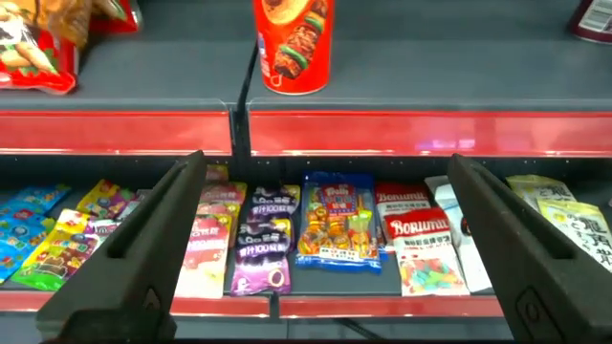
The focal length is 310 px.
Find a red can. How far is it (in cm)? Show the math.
Position in the image: (291, 43)
Edges: (259, 47), (330, 47)
Apparent span = 330 - 259 = 71 px
Real span ≈ 6.1 cm
Distance = focal length * real span / apparent span = 310 * 6.1 / 71 = 26.6 cm
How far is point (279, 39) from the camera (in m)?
0.255
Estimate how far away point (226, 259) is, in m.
0.601
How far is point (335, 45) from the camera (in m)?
0.362
